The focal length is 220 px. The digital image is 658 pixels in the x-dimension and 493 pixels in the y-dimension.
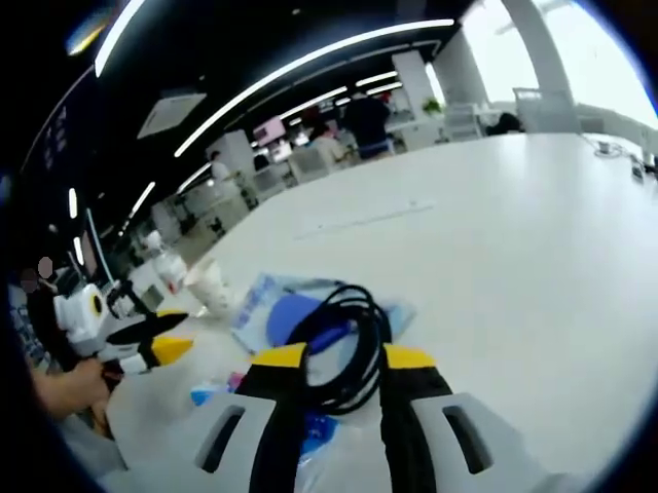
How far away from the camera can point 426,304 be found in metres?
0.20

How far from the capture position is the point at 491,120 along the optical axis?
184.6cm

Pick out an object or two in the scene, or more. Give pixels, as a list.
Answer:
- coiled black cable (344, 344)

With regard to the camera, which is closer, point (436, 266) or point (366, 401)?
point (366, 401)

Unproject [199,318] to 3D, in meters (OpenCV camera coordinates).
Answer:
(-0.258, 0.126, 0.332)

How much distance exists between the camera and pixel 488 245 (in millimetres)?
221

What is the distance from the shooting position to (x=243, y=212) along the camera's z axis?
3407mm

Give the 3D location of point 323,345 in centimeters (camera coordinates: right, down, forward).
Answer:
(-1.5, 8.9, 19.2)

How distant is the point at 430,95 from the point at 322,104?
306.4 cm

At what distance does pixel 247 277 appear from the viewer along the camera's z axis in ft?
1.30

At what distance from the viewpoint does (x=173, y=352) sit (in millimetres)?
165

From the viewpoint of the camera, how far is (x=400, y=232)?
0.33 metres

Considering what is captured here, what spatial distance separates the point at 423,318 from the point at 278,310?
0.17 meters

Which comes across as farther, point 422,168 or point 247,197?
point 247,197

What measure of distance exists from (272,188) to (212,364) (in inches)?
118.62

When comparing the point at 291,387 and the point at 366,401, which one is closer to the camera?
the point at 291,387

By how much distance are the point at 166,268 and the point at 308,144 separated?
268.2 cm

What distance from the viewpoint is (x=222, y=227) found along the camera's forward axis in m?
3.96
